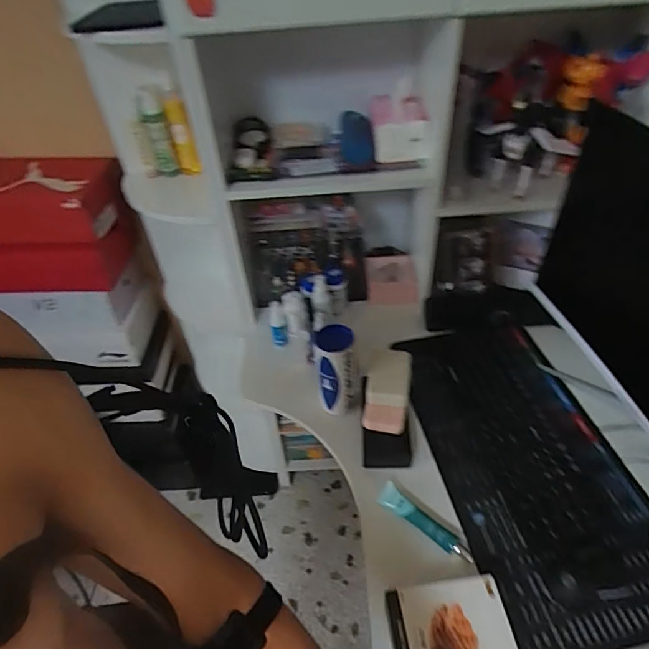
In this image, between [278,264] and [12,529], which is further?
[278,264]

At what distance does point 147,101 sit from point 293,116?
325 mm

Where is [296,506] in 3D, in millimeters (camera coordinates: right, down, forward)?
(-92, 594, 1548)

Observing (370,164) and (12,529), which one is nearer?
(12,529)

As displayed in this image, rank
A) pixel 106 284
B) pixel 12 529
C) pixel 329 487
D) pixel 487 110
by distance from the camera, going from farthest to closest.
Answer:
pixel 329 487 > pixel 106 284 > pixel 487 110 > pixel 12 529

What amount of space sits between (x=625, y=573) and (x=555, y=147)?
65.9 centimetres

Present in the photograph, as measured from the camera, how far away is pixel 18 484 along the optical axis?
9.36 inches

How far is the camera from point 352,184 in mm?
861

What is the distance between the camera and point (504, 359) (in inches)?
36.49

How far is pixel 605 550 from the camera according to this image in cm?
65.9

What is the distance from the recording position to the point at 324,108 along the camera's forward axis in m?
1.062

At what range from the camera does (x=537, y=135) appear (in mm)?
822

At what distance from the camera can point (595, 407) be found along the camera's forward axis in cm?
85.9

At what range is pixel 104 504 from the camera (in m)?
0.294

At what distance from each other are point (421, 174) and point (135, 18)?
0.536m

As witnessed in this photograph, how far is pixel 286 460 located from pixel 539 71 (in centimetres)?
124.4

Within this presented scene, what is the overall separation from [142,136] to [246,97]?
0.850 feet

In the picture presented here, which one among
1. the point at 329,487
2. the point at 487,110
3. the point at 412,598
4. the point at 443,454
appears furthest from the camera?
the point at 329,487

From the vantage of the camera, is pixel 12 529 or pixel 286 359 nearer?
pixel 12 529

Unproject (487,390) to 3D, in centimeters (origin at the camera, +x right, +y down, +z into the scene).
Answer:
(29.9, 12.0, 86.7)

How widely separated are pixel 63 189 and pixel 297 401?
2.359ft

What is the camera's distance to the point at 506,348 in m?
0.959

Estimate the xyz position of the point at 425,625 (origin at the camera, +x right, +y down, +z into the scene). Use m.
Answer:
(0.124, 0.370, 0.584)
